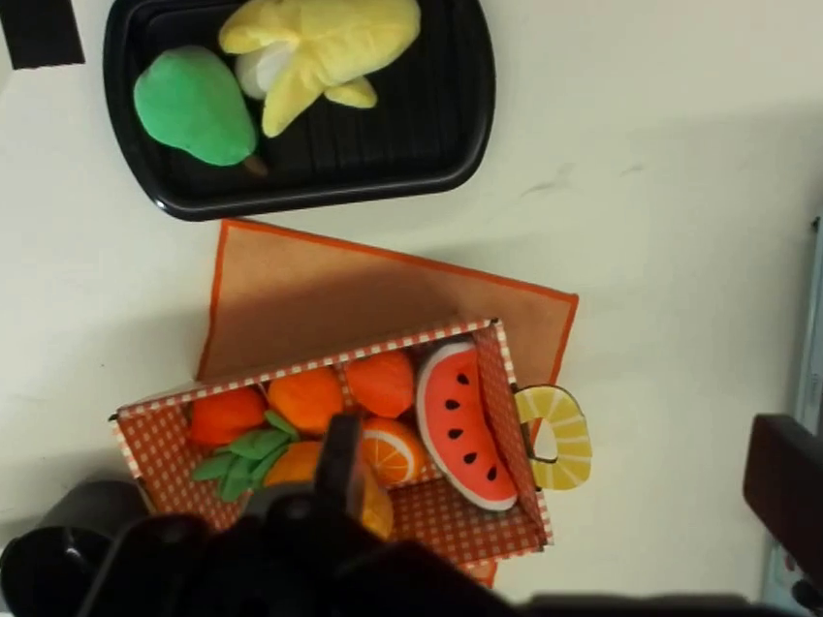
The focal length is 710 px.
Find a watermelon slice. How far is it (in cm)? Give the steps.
Pixel: (462, 425)
Endpoints: (424, 442), (485, 424)
Size in pixels = √((485 - 424)² + (442 - 424)²) = 64 px
True size ≈ 4.6 cm
Depth = focal length × true size / size in pixels = 710 × 4.6 / 64 = 51.0 cm
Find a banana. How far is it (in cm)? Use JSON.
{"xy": [360, 41], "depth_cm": 44.0}
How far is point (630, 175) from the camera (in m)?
0.527
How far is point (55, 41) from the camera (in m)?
0.485
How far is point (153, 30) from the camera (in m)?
0.482
